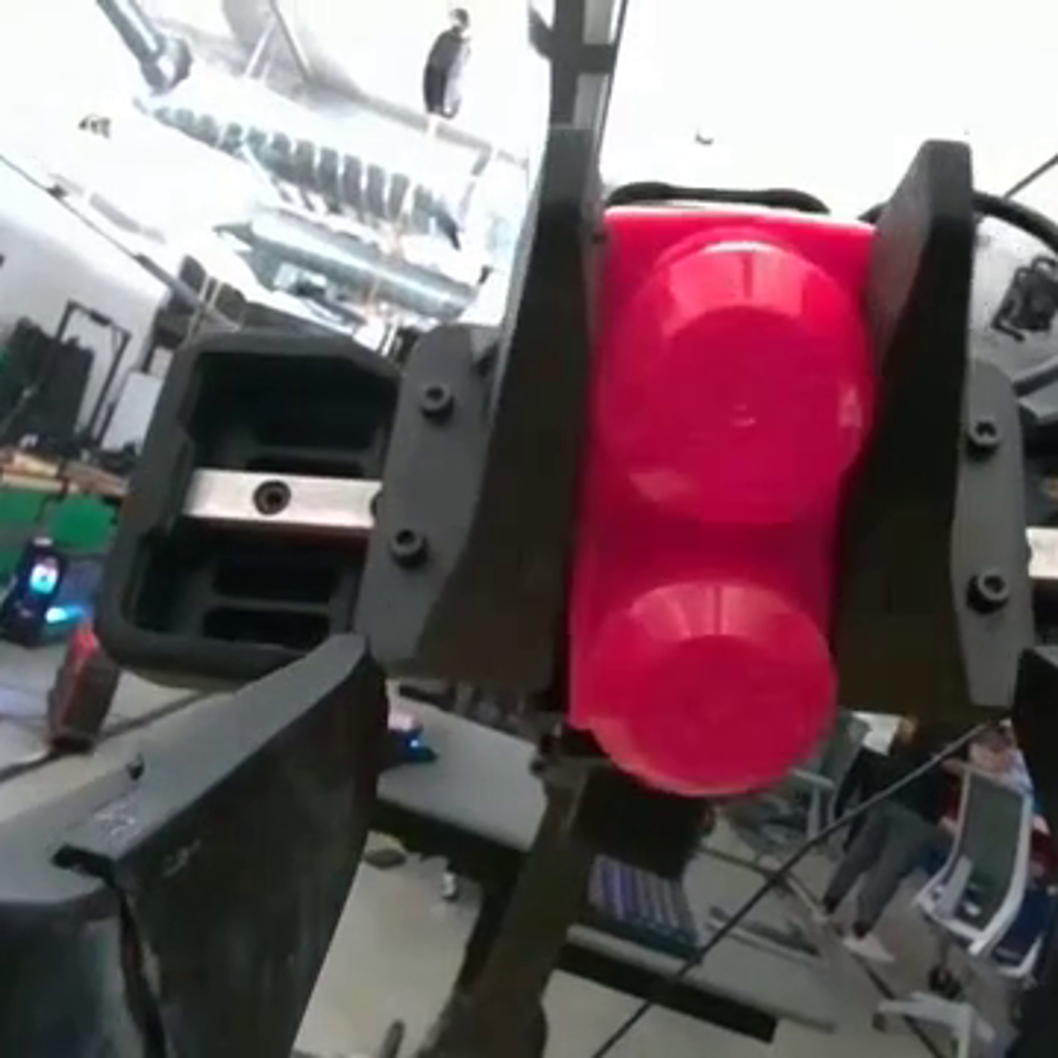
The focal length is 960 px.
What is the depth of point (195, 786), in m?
0.072
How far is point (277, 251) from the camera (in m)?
5.049
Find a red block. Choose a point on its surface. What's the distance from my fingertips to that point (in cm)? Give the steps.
Where the fingertips would meet: at (707, 705), depth ~ 11.0 cm
Red block: at (715, 486), depth ~ 9.7 cm
Ahead = object depth - fingertip depth = 9.7 - 11.0 = -1.3 cm
Right of the fingertips ~ 0.0 cm
Down from the fingertips ~ -2.4 cm
Distance = sqrt(ahead**2 + right**2 + down**2) = sqrt((-1.3)**2 + 0.0**2 + (-2.4)**2) = 2.7 cm
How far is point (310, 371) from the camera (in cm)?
16.7
